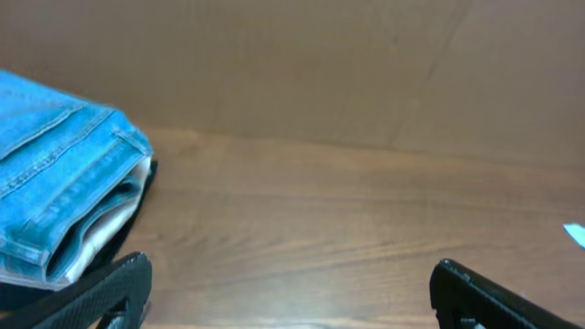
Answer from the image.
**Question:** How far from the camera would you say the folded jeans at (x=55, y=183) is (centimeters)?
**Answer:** around 31 centimeters

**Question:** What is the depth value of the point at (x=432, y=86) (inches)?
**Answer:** around 23 inches

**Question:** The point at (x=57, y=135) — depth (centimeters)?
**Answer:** around 34 centimeters

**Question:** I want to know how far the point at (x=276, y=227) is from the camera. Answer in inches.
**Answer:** around 19 inches

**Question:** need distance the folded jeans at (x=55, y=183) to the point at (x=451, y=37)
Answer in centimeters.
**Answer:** around 62 centimeters

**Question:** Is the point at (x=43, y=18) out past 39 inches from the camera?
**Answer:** no

